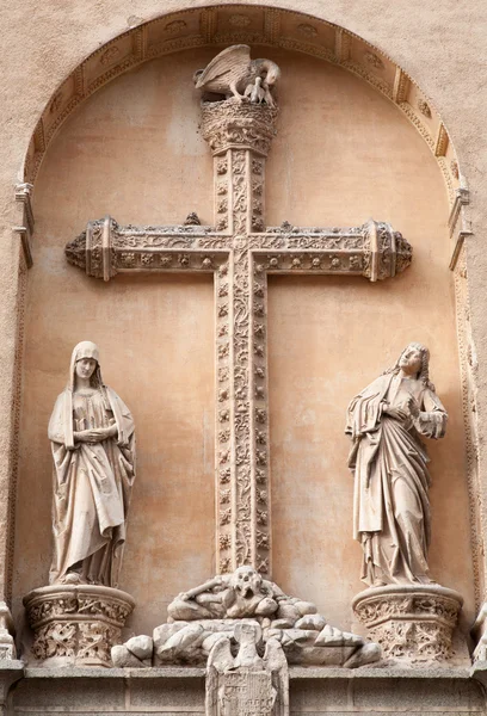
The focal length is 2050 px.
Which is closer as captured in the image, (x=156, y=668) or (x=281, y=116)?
(x=156, y=668)

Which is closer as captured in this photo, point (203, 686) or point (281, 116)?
point (203, 686)

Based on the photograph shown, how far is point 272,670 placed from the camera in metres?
12.9

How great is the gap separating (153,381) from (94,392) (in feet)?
1.93

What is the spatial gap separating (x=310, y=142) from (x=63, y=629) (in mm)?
4310

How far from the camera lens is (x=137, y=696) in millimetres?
12961

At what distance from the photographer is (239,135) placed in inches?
598

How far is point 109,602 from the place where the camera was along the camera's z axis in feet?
44.3

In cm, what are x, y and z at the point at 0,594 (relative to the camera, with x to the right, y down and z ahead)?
(-158, 154, 1331)

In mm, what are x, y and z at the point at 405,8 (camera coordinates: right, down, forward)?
(1206, -2603, 15273)

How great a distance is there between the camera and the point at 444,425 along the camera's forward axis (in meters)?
14.1

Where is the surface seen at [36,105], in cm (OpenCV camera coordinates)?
(-150, -182, 1479)

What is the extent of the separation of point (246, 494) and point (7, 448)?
1.68 m

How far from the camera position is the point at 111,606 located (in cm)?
1352

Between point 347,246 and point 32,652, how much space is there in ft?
12.4

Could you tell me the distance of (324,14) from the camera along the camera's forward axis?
15.3m

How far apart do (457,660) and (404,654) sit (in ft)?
1.37

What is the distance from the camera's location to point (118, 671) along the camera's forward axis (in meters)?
12.9

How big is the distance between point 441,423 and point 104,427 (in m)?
2.31

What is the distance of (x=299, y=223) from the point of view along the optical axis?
15.2 m
